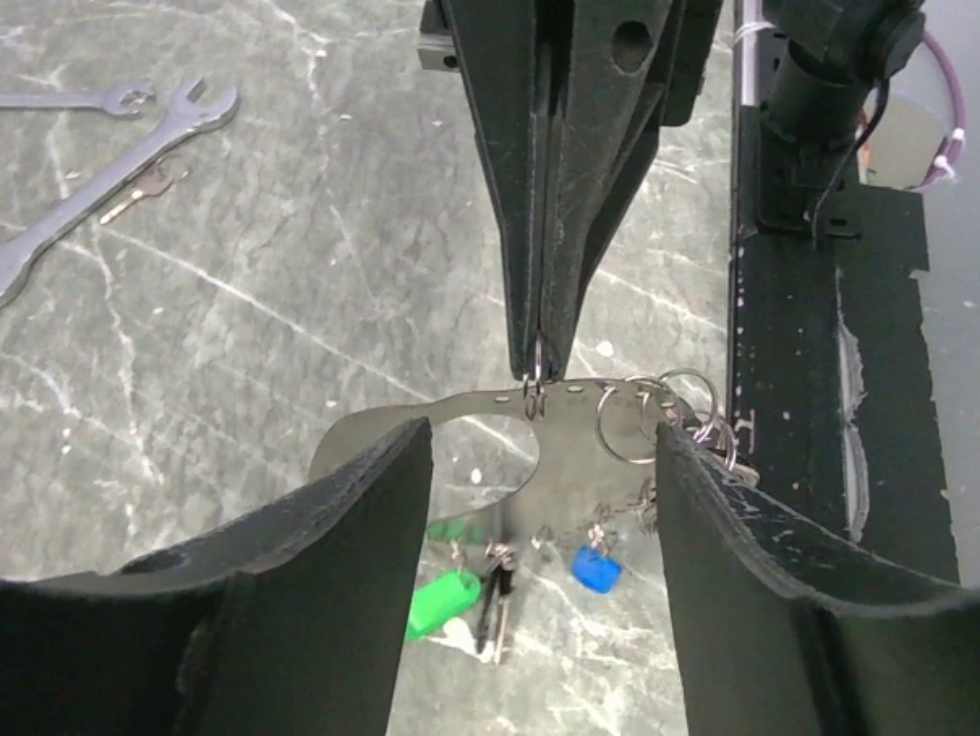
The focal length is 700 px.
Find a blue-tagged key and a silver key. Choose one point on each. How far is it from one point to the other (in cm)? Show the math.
Blue-tagged key: at (595, 569), depth: about 34.6 cm
Silver key: at (166, 172), depth: about 47.6 cm
Offset across the image: about 37.1 cm
Depth offset = 47.6 - 34.6 = 13.0 cm
Straight-line distance = sqrt(offset across the image^2 + depth offset^2) = sqrt(37.1^2 + 13.0^2) = 39.3 cm
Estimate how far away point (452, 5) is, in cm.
13.1
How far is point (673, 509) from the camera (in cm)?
12.2
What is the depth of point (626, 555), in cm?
36.0
